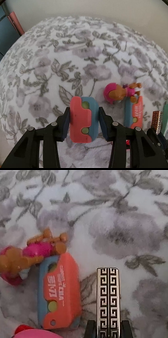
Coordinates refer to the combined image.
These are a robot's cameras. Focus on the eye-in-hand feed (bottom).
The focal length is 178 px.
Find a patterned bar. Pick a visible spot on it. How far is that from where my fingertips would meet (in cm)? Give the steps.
Where the fingertips would meet: at (107, 327), depth ≈ 12.9 cm
Patterned bar: at (108, 306), depth ≈ 11.5 cm
Forward = object depth − fingertip depth = 11.5 − 12.9 = -1.4 cm
Right of the fingertips ≈ 0.1 cm
Down from the fingertips ≈ -1.8 cm
Total distance = √(forward² + right² + down²) = √((-1.4)² + 0.1² + (-1.8)²) = 2.3 cm
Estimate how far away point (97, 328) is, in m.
0.110
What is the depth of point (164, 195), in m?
0.204
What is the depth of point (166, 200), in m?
0.201
